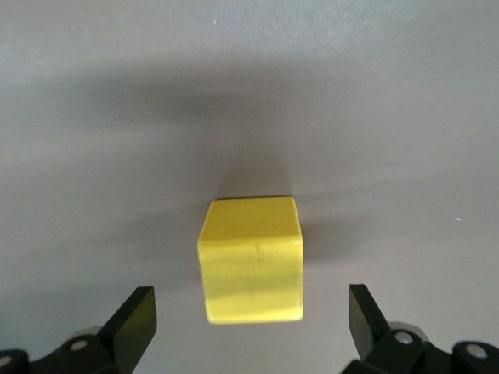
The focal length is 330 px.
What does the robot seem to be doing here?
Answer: It seems to be getting ready to pick something up.
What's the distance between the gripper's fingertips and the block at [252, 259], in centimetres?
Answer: 1.9 cm.
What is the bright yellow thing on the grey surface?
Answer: It is a plain yellow block with slightly rounded edges.
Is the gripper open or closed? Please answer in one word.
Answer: Open
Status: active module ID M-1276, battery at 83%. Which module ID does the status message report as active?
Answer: Module M-1276
